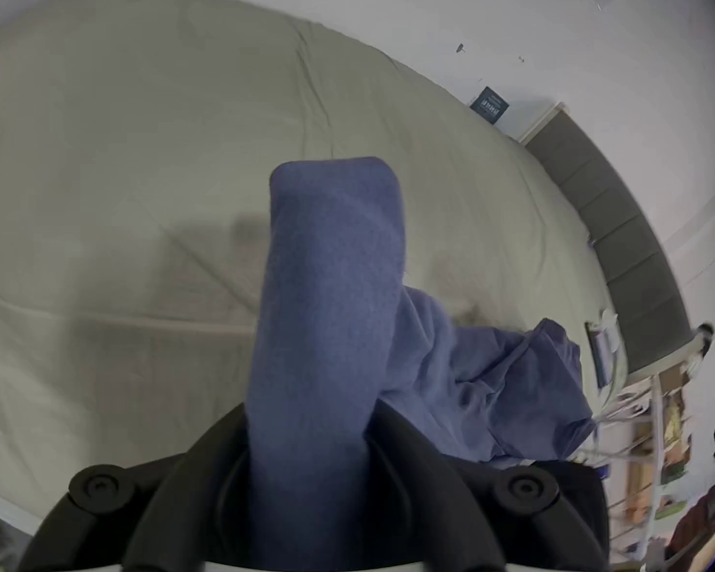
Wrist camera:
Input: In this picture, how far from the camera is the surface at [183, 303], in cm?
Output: 14.4
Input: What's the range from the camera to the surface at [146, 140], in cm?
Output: 16.3
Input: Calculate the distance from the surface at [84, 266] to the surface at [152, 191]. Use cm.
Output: 7.5
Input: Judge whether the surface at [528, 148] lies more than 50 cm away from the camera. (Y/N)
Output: Y
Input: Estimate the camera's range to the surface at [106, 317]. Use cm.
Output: 11.4
